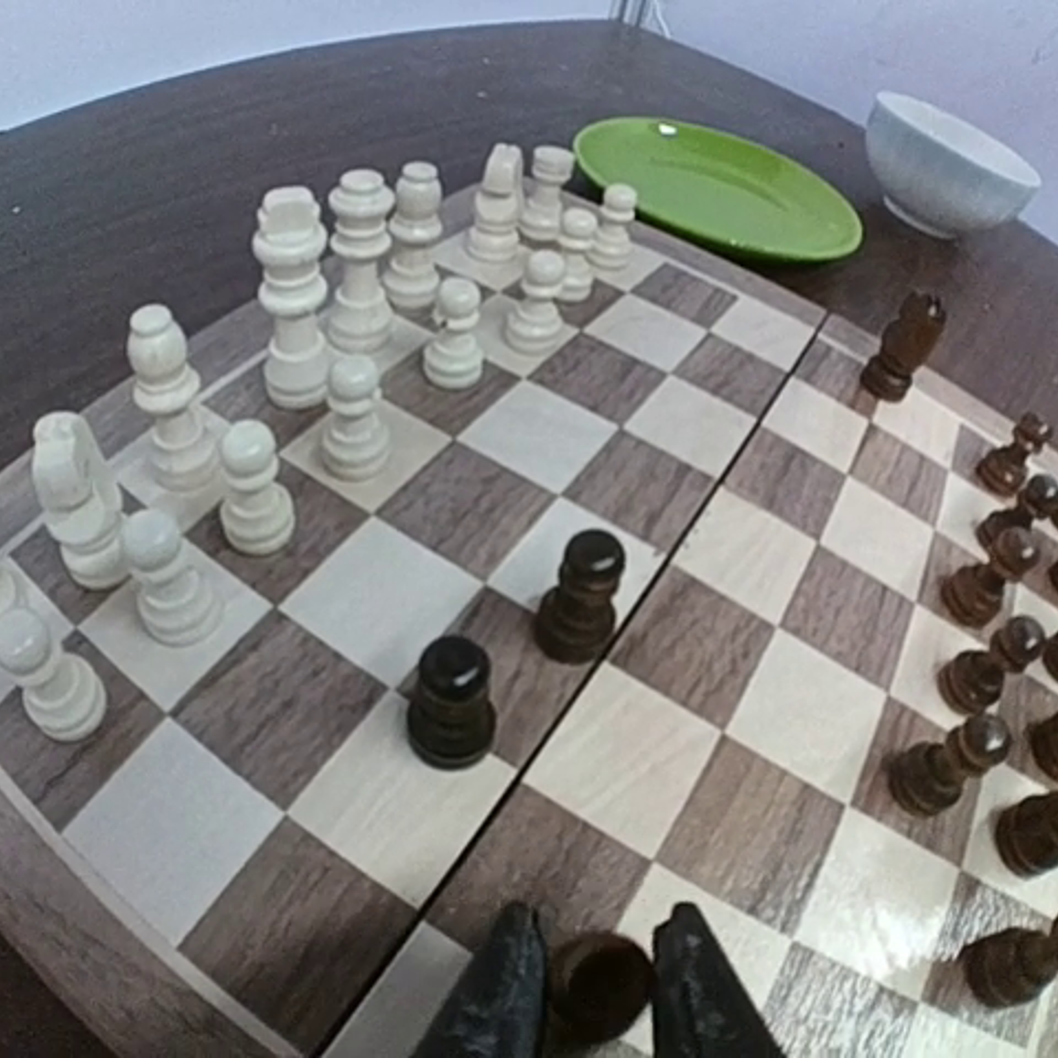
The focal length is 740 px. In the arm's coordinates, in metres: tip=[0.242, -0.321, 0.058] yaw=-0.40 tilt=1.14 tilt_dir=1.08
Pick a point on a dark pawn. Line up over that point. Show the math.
Dark pawn: pixel (600, 966)
Spot straight below the gripper: (601, 934)
Error right in the image ≈ -0.002 m
Error up in the image ≈ -0.006 m
Image right, in the arm's axes = (cos(yaw), sin(yaw)) = (cos(-0.40), sin(-0.40)) = (0.921, -0.389)
Image up, in the arm's axes = (-sin(yaw), cos(yaw)) = (0.389, 0.921)
Move = error right * image right + error up * image up = -0.002 * (0.921, -0.389) + (-0.006) * (0.389, 0.921) = (-0.004, -0.005) m
Goal = tip + move = (0.242, -0.321) + (-0.004, -0.005) = (0.238, -0.326) m
Length of the move = sqrt((-0.004)^2 + (-0.005)^2) = 0.006 m
Lined up already (within 0.02 m)? 0.006 < 0.02, so yes
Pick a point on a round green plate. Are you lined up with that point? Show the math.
Round green plate: pixel (717, 188)
Spot straight below the gripper: (601, 934)
Error right in the image ≈ 0.069 m
Error up in the image ≈ 0.354 m
Image right, in the arm's axes = (cos(yaw), sin(yaw)) = (cos(-0.40), sin(-0.40)) = (0.921, -0.389)
Image up, in the arm's axes = (-sin(yaw), cos(yaw)) = (0.389, 0.921)
Move = error right * image right + error up * image up = 0.069 * (0.921, -0.389) + 0.354 * (0.389, 0.921) = (0.201, 0.299) m
Goal = tip + move = (0.242, -0.321) + (0.201, 0.299) = (0.443, -0.022) m
Length of the move = sqrt(0.201^2 + 0.299^2) = 0.360 m
Lined up (within 0.02 m)? 0.360 >= 0.02, so no
